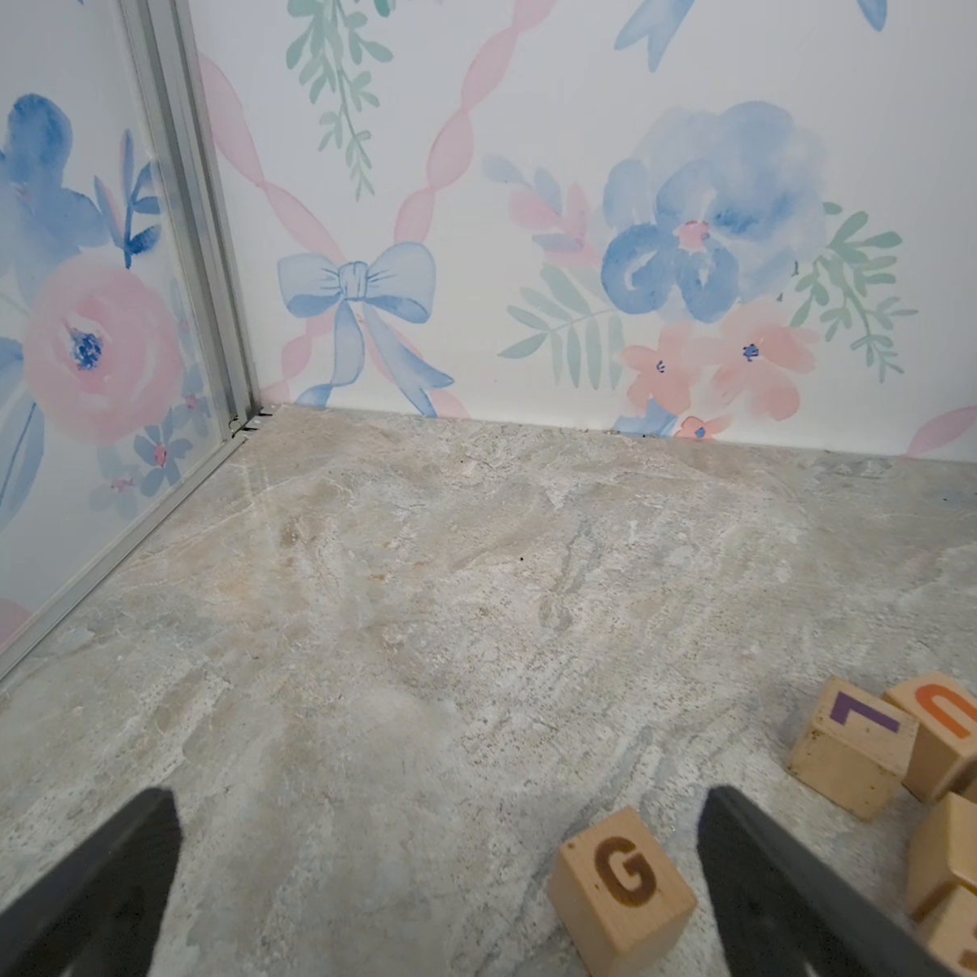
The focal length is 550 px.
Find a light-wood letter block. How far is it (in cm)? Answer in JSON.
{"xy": [852, 751], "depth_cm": 19.4}
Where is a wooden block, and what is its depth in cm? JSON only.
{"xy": [624, 900], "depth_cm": 16.0}
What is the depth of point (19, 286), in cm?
32.7
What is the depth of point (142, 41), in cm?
37.8
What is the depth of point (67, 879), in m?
0.071
